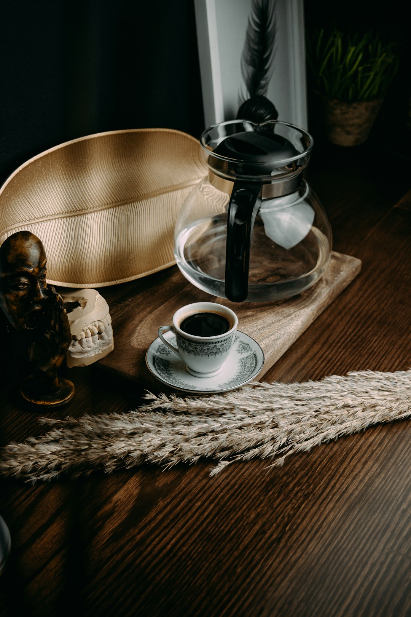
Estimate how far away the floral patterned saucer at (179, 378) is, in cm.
65.8
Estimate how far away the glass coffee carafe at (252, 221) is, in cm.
80.5
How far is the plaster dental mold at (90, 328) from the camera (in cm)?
67.0
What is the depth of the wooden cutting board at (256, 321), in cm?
77.4
